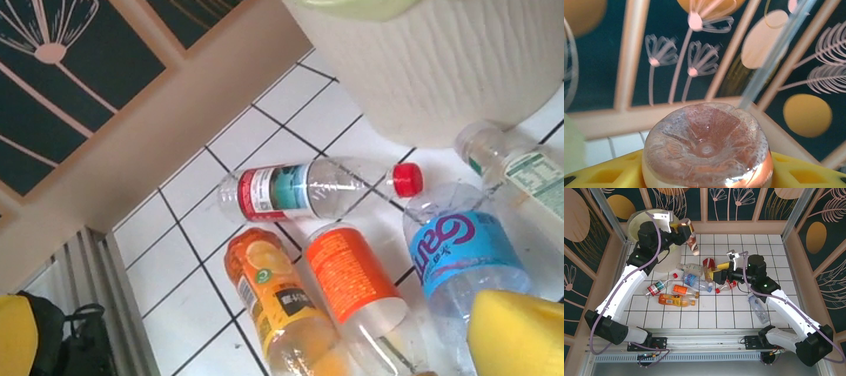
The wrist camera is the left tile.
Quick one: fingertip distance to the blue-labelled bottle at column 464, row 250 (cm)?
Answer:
Approximately 27.4 cm
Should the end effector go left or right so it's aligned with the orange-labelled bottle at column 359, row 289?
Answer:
Right
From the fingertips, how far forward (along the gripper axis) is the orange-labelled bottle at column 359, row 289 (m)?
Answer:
Approximately 0.203 m
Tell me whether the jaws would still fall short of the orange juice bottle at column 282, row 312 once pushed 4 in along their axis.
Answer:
Yes
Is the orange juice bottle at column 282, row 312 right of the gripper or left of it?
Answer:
Right
